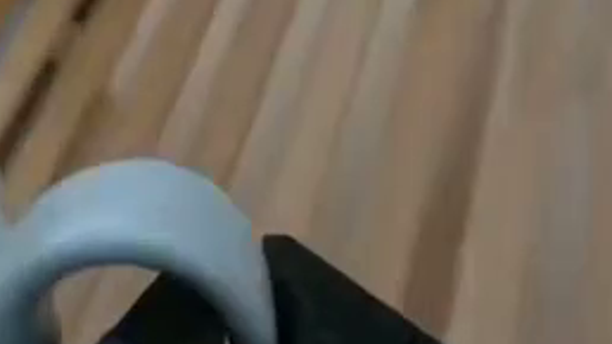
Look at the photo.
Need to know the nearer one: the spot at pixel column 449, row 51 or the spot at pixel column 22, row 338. It's the spot at pixel column 22, row 338.
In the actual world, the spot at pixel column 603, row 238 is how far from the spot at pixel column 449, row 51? I'd say 2.8 in.
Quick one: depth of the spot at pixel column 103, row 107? I'd estimate 9.4 in.
